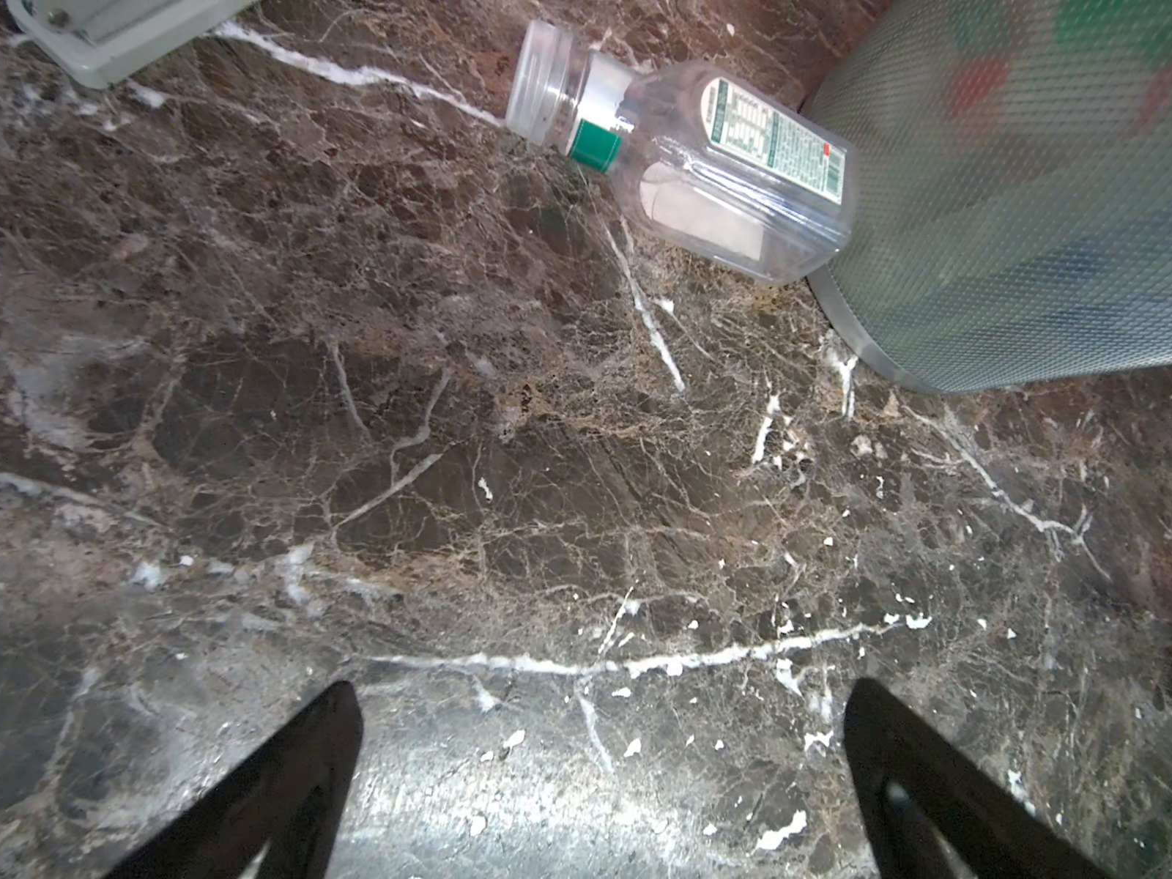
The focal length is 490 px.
range to the green-and-white label located at 756,132 (cm): 21.2
the white container located at 727,175 length (cm): 15.8
the white container located at 727,175 depth (cm): 20.9
